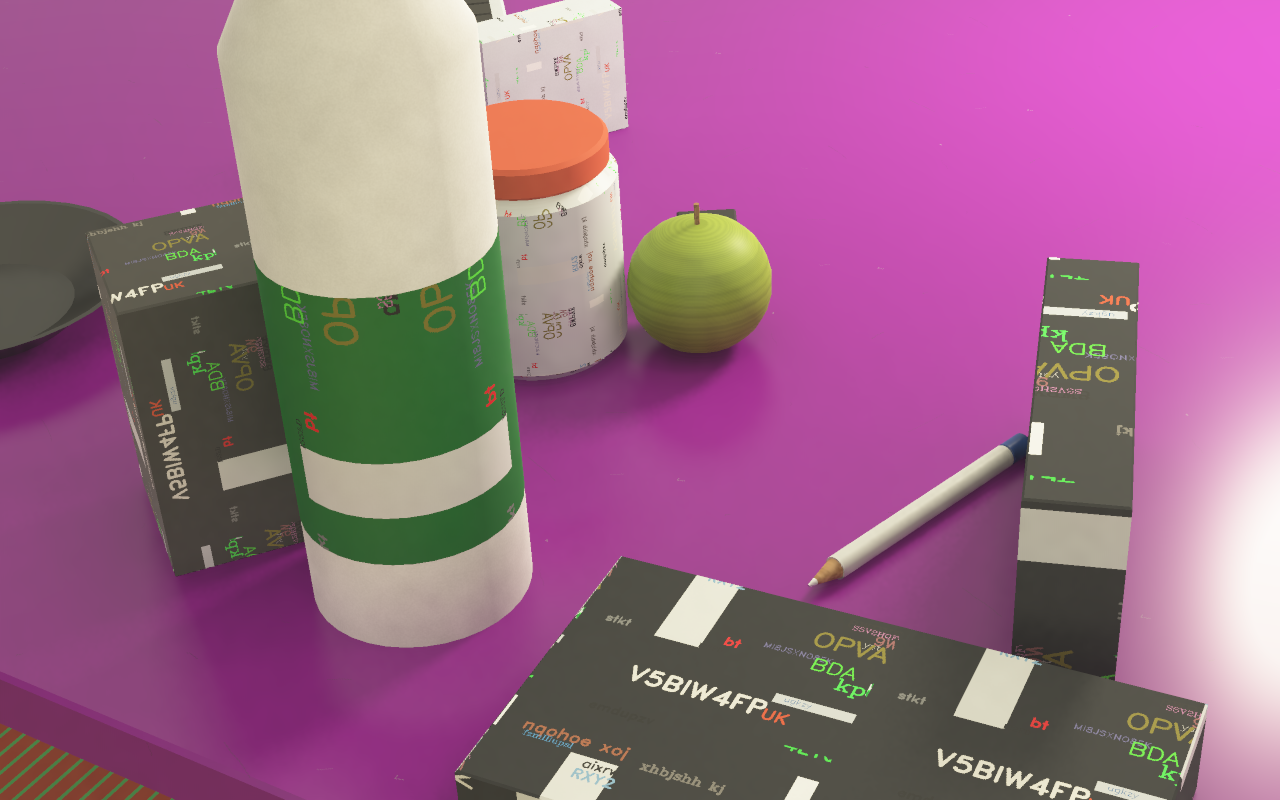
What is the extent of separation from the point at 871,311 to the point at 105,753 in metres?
0.414

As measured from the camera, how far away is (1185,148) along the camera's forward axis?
3.552ft

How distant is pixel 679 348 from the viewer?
0.915m

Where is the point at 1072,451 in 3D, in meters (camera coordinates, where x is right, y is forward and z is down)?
(0.152, 0.697, 0.018)

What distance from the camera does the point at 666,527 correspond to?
0.818 meters

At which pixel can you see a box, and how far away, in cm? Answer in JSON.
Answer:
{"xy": [198, 382], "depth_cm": 76.6}

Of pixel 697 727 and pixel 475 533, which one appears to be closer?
pixel 697 727

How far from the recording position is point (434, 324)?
27.18 inches

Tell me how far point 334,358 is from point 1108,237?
46.8 cm

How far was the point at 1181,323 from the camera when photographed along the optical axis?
931mm

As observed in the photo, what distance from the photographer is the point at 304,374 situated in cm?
70.4

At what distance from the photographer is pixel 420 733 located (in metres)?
0.721

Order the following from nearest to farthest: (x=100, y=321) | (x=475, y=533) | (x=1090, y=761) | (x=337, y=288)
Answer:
(x=1090, y=761), (x=337, y=288), (x=475, y=533), (x=100, y=321)

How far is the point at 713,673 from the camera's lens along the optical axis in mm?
680

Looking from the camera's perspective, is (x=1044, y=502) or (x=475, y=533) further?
(x=475, y=533)

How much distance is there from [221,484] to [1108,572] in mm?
347

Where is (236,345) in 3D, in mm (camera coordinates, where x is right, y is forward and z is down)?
(-155, 764, -21)

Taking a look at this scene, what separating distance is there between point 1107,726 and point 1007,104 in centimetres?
56.8
